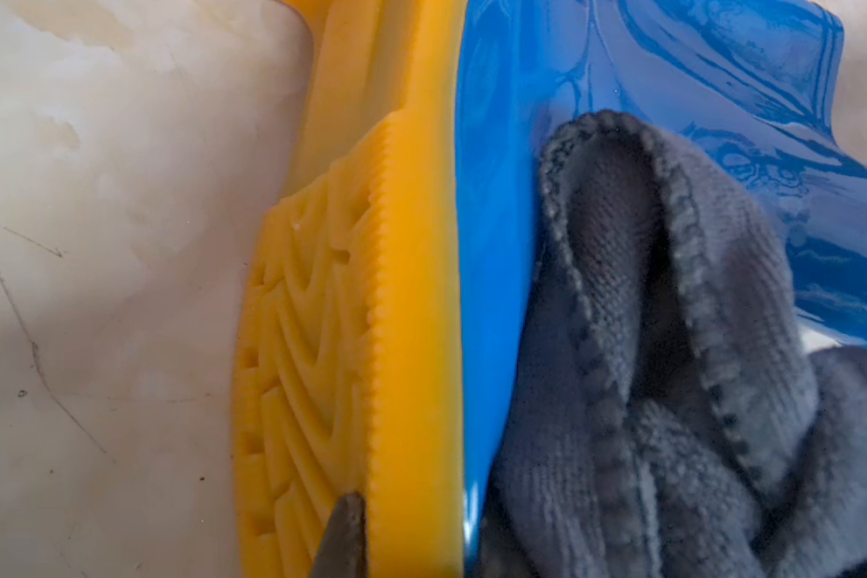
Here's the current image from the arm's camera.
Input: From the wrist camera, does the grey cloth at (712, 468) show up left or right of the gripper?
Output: That's right.
